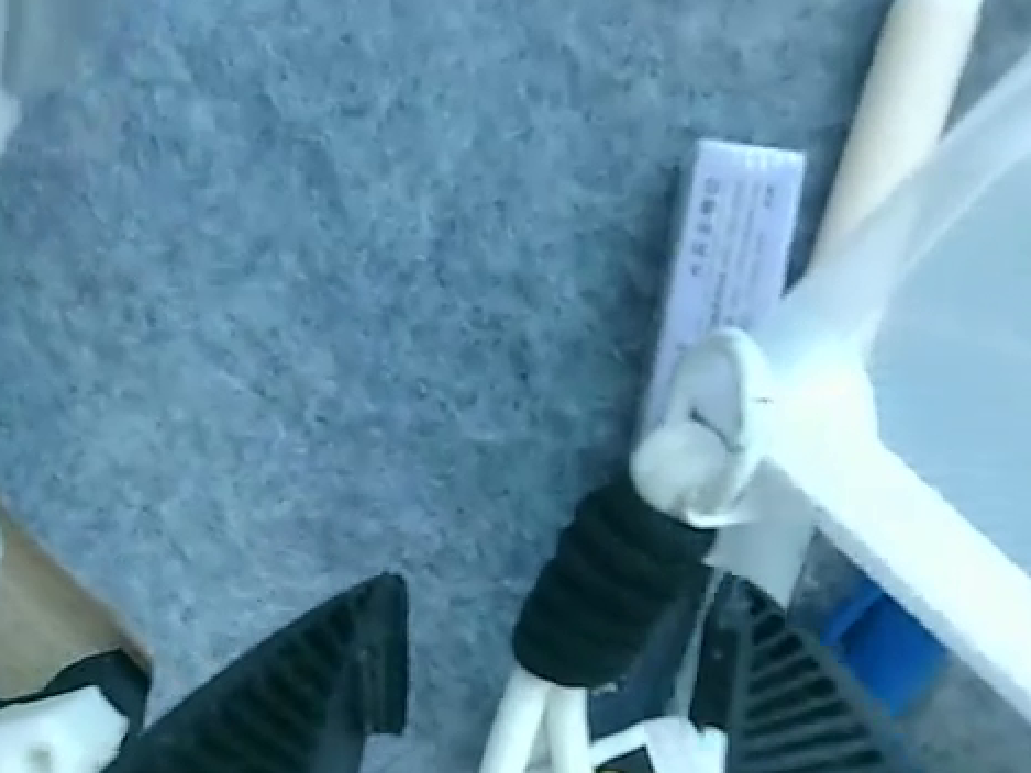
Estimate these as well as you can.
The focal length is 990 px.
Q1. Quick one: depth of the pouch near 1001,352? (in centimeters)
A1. 14.9 cm

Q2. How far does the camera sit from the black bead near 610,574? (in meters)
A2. 0.128 m

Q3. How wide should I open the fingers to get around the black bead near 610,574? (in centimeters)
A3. 1.6 cm

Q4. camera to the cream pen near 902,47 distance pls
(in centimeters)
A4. 14.4 cm

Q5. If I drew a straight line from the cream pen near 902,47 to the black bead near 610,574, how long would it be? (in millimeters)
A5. 88 mm

